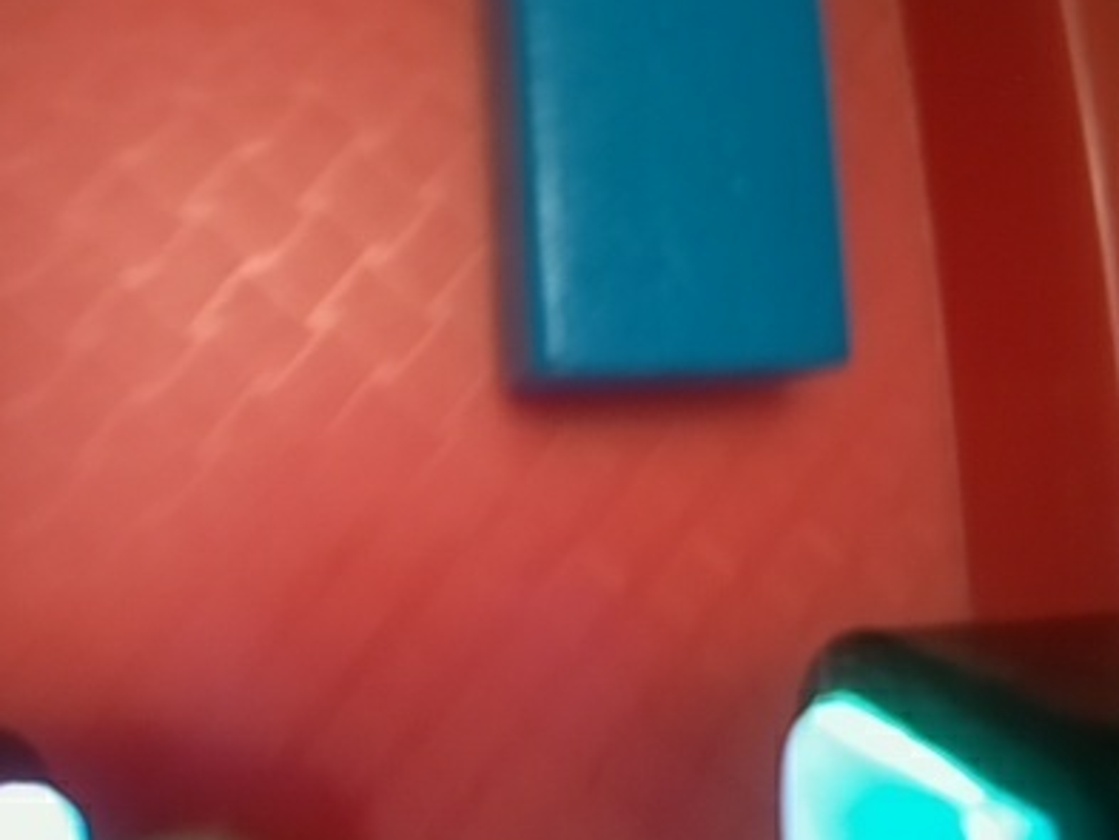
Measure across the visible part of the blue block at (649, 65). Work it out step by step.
True size: about 3.2 cm
Opposite edges: (497, 74), (824, 56)
Size in pixels = sqrt((824 - 497)^2 + (74 - 56)^2) = 327 px
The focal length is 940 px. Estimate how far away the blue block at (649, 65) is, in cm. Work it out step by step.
Depth = focal length * true size / size in pixels = 940 * 3.2 / 327 = 9.2 cm
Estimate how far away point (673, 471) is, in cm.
10.3
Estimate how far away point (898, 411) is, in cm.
10.6
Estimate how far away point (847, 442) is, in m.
0.105
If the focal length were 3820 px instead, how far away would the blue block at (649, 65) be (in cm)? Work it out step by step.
Depth = focal length * true size / size in pixels = 3820 * 3.2 / 327 = 37.4 cm
